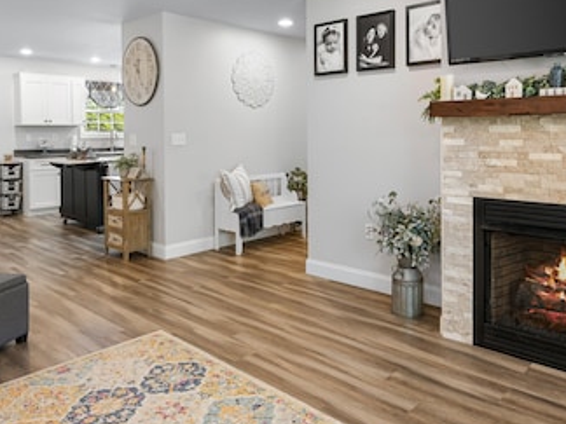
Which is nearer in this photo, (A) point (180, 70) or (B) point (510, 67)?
(B) point (510, 67)

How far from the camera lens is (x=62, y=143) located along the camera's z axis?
8.57m

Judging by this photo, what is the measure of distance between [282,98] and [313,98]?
1.86m

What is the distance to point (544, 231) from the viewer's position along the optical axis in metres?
2.68

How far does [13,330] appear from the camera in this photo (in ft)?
10.1

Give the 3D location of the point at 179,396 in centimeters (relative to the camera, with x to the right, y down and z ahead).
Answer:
(-48, 85, 254)

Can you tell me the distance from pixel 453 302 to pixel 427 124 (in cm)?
127

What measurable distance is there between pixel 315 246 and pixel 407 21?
2.00m

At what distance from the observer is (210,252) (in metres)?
5.37

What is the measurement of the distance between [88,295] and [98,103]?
5.59 metres

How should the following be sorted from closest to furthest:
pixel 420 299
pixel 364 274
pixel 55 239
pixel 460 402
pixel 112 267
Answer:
pixel 460 402, pixel 420 299, pixel 364 274, pixel 112 267, pixel 55 239

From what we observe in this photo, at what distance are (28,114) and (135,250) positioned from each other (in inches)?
161

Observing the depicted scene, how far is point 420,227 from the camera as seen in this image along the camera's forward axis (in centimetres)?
335

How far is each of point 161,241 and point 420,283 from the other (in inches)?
108

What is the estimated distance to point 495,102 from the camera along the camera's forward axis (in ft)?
8.64

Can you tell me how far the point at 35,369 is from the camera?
9.43 ft

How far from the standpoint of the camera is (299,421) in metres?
2.30

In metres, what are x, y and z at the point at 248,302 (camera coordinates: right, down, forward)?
(-0.24, 0.64, 3.82)

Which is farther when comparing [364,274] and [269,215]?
[269,215]

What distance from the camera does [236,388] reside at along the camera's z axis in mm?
2592

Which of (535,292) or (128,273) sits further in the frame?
(128,273)

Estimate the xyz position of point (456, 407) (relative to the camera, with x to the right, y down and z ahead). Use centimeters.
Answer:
(79, 87, 238)

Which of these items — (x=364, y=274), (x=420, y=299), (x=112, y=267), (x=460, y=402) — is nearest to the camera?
(x=460, y=402)
